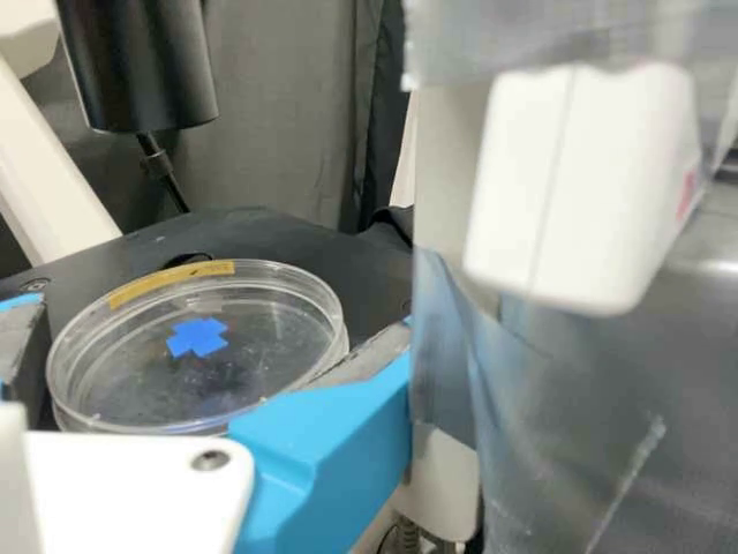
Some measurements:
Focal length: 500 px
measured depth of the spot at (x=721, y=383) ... 67 mm
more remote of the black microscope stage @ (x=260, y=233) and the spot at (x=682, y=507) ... the black microscope stage @ (x=260, y=233)
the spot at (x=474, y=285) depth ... 96 mm
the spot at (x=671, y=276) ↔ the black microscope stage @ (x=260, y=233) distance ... 236 mm
